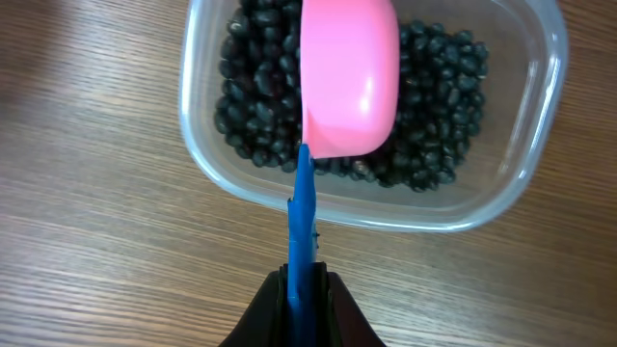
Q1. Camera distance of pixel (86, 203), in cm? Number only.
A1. 21.2

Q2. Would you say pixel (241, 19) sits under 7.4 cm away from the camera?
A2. nope

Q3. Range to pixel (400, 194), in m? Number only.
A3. 0.177

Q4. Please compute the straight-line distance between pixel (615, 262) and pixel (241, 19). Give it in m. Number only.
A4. 0.308

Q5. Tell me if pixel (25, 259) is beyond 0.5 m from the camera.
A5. nope

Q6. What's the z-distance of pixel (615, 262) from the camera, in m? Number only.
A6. 0.232

